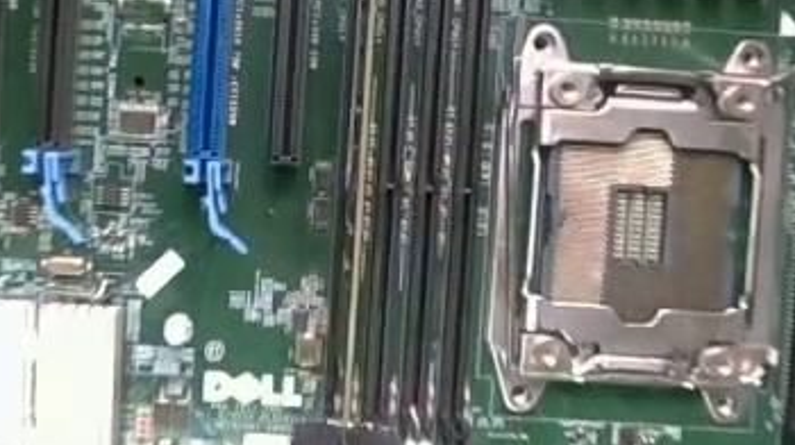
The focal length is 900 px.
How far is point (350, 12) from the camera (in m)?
0.24
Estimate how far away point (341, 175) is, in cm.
23.8
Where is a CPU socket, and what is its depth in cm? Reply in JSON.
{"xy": [637, 191], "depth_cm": 23.7}
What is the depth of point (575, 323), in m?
0.24
